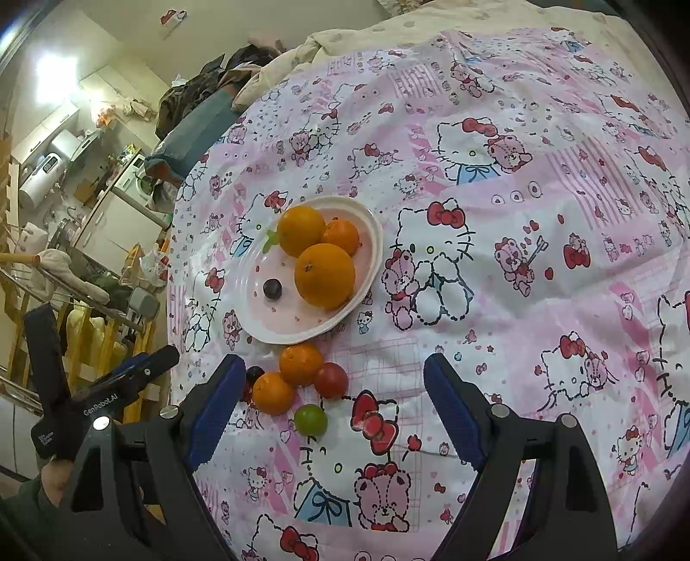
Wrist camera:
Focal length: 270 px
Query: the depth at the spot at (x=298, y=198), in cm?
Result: 36.8cm
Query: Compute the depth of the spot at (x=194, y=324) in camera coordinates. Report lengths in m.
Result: 0.356m
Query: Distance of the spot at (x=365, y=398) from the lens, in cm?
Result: 21.2cm
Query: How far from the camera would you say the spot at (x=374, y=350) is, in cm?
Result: 22.7cm
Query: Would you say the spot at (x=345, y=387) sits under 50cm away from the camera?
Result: yes
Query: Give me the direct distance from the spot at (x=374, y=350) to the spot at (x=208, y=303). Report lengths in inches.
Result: 10.2in
